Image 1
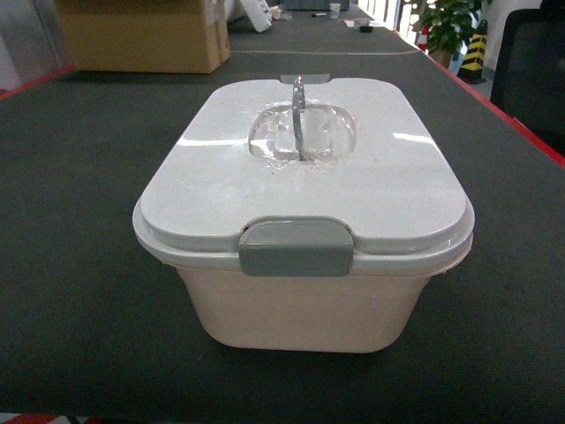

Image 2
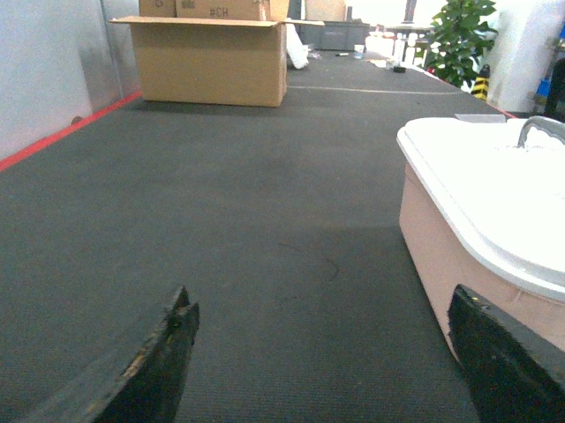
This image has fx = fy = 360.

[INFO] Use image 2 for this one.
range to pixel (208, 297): 40.2 centimeters
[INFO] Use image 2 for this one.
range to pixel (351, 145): 85.8 centimeters
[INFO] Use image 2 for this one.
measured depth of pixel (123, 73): 120.9 centimeters
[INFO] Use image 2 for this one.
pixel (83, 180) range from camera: 65.7 centimeters
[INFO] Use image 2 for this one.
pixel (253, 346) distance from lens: 34.6 centimeters
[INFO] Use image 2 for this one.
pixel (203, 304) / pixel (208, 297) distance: 1.2 centimeters
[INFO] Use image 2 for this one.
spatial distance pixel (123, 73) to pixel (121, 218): 88.6 centimeters
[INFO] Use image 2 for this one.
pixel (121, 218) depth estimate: 54.3 centimeters
